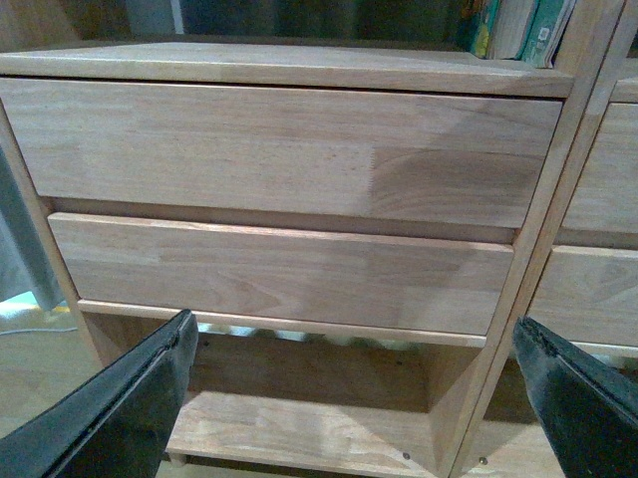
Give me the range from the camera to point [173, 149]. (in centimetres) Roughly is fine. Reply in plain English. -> Maybe 41 cm.
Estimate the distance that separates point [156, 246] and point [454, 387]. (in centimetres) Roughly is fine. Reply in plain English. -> Straight line: 50 cm.
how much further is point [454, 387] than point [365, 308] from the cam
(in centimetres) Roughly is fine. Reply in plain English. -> Around 14 cm deeper.
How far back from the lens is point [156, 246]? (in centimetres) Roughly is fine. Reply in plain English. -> 48 cm or so.
